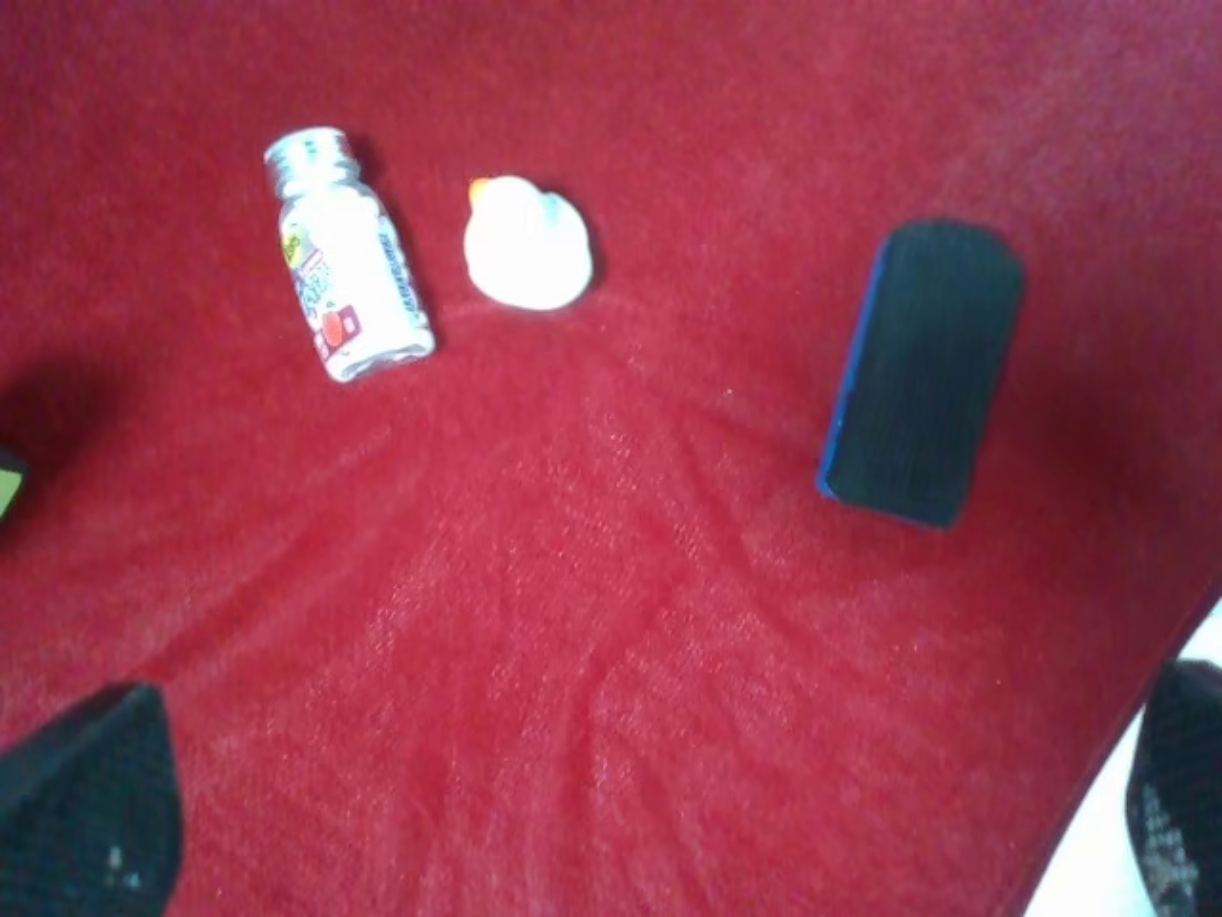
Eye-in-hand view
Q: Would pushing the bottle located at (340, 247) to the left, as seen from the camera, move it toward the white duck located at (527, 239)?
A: no
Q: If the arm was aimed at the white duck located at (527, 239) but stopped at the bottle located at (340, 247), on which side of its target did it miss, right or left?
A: left
